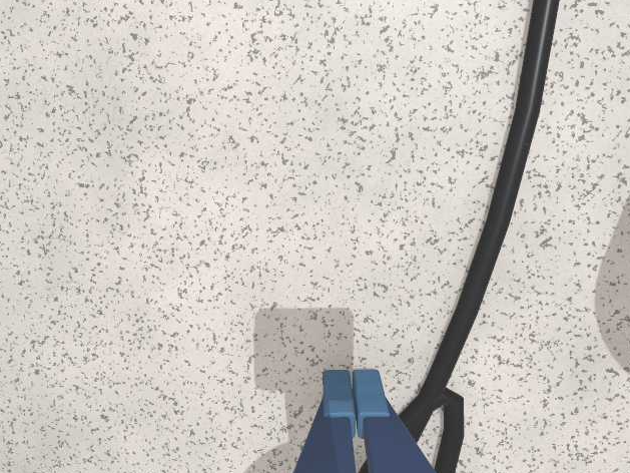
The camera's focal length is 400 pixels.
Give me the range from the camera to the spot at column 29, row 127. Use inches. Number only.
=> 6
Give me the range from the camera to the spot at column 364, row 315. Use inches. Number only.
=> 5
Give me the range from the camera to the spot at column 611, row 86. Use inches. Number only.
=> 5
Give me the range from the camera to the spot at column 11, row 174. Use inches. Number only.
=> 6
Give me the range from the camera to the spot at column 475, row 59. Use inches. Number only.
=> 5
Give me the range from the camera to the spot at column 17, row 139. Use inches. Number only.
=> 6
